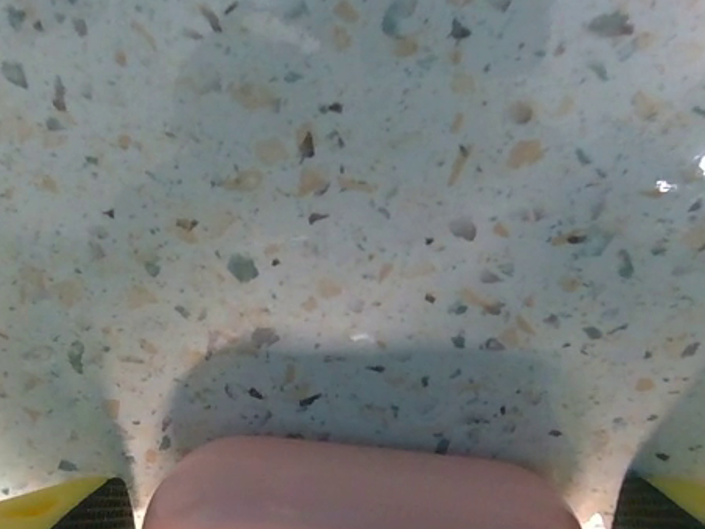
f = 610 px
What's the depth to pixel (448, 16)?
6.3 centimetres.
Estimate, in the real 3D scene, the distance from pixel (471, 440) to pixel (28, 309).
6.3 centimetres.
Has pixel (27, 180) got more than 10 centimetres of space between it and the camera?
No.
For this image, determine the depth of pixel (28, 309).
8.2 centimetres.
Estimate the distance between the camera and pixel (471, 440).
8.5 centimetres.
